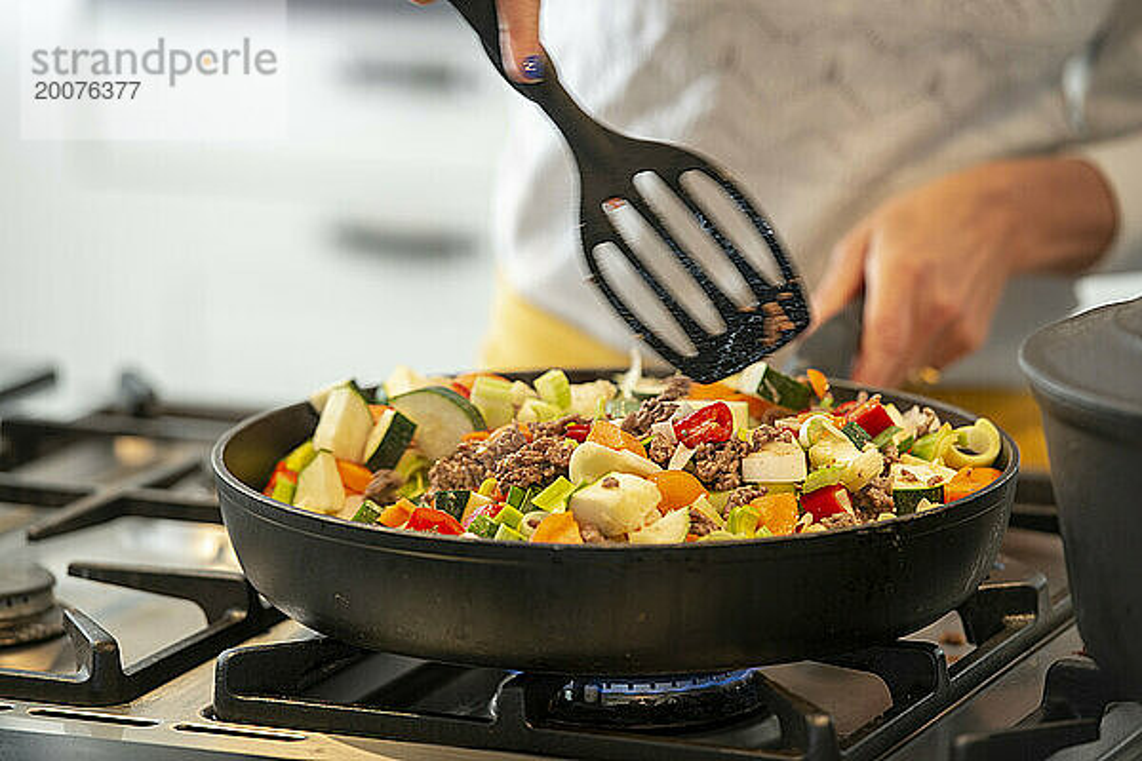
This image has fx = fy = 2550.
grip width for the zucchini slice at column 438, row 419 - 3.8 cm
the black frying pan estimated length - 25.1 cm
